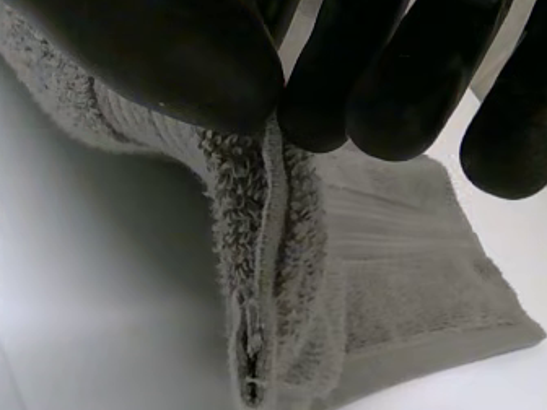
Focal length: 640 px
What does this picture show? Black rounded fingertips at the top of the view are over a folded grey terry towel with a pale surface behind it.
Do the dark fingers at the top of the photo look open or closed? They look mostly closed, with the fingertips bunched together around the edge of the cloth.
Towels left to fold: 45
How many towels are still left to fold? 45 towels
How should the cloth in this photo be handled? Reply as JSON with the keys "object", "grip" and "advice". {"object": "grey towel", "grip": "gentle pinch on a folded edge", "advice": "Lift it slowly and let it hang loose, so the loops don't snag and the fabric doesn't bunch up."}
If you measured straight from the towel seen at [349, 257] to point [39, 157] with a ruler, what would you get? approximately 170 mm
